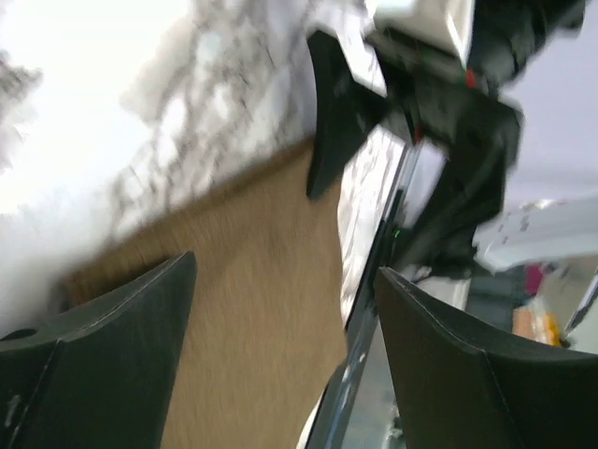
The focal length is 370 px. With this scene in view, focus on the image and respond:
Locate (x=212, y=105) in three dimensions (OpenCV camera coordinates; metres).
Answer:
(-0.044, -0.061, 0.181)

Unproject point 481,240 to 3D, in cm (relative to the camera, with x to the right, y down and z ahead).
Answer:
(23.2, 1.5, 46.9)

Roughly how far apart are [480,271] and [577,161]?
0.368 meters

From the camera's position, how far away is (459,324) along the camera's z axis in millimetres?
86

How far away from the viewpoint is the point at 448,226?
22.2cm

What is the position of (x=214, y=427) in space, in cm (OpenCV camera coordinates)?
(-4.9, 11.3, 20.6)

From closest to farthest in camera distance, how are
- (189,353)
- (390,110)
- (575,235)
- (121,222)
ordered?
1. (121,222)
2. (189,353)
3. (390,110)
4. (575,235)

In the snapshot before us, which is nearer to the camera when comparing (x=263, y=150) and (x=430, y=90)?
(x=430, y=90)

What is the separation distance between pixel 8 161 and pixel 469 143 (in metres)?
0.174

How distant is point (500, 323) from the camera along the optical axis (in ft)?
7.717

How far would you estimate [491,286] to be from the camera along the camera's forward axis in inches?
98.73

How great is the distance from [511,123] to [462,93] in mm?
28

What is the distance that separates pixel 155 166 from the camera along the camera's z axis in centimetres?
15.4

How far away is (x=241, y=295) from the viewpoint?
0.218m

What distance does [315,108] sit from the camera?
0.937 ft

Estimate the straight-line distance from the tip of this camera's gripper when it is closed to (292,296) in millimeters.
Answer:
139

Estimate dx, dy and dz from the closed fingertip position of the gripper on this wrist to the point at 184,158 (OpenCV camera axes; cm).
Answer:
(-4.8, -5.1, 1.9)

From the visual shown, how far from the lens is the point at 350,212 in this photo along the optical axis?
0.400m

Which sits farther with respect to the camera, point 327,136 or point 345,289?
point 345,289

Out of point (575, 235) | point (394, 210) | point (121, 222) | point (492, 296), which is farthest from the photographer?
point (492, 296)

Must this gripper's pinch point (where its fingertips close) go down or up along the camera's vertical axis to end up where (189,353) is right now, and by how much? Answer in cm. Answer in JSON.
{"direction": "down", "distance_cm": 4.2}

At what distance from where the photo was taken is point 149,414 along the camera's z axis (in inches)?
4.04

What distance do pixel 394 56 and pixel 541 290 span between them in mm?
1132

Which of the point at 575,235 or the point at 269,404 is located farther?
the point at 575,235

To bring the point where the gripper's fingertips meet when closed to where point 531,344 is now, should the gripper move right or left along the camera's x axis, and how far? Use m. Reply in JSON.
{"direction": "right", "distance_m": 0.051}

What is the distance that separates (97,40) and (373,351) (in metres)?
0.560

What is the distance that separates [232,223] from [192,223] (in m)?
0.030
